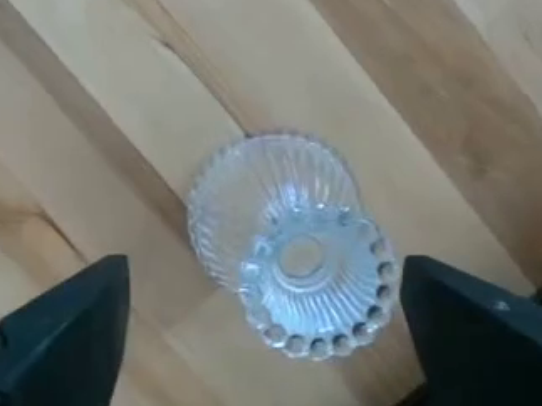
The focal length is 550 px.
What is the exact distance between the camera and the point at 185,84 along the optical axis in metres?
0.207

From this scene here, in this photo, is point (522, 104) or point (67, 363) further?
point (522, 104)

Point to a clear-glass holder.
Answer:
(292, 250)

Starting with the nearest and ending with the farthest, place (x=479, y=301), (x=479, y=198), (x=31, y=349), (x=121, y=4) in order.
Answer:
(x=31, y=349) → (x=479, y=301) → (x=121, y=4) → (x=479, y=198)

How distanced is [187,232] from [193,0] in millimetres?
90

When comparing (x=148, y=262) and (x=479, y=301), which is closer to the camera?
(x=479, y=301)

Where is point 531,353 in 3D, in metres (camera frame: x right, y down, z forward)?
(0.033, 0.019, 0.073)

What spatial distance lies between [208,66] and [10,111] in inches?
3.13

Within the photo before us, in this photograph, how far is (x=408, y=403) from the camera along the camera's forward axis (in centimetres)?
23.3

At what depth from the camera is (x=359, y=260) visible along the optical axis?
130mm

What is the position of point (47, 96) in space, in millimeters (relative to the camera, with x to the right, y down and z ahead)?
(-87, -42, 203)

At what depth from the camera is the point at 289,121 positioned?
0.213m

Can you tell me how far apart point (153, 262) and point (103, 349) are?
0.434 ft

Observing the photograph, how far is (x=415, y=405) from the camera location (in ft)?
0.761

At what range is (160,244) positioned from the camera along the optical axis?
0.217 metres

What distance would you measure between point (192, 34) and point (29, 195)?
0.296ft

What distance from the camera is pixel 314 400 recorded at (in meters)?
0.233

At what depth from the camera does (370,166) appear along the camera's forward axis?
0.219 m
